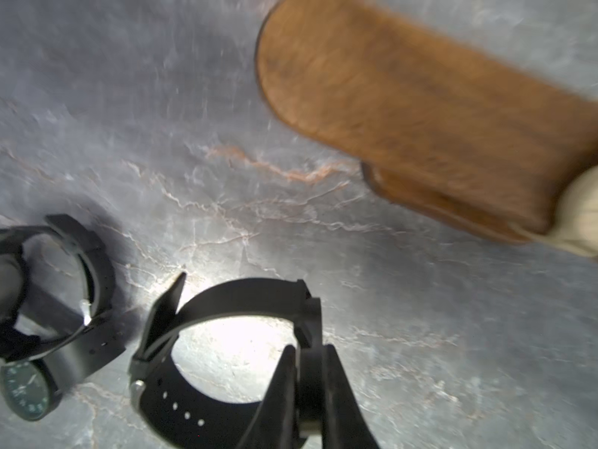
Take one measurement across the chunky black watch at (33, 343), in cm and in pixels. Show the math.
Actual size: about 10.6 cm
Endpoints: (18, 226), (43, 416)
Apparent size = sqrt((43 - 18)^2 + (416 - 226)^2) = 192 px
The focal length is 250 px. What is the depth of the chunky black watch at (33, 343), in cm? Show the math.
Depth = focal length * actual size / apparent size = 250 * 10.6 / 192 = 13.8 cm
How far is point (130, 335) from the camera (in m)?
0.17
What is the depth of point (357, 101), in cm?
9.3
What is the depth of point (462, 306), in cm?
17.7
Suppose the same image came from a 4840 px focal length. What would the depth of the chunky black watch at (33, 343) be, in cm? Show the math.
Depth = focal length * actual size / apparent size = 4840 * 10.6 / 192 = 267.2 cm
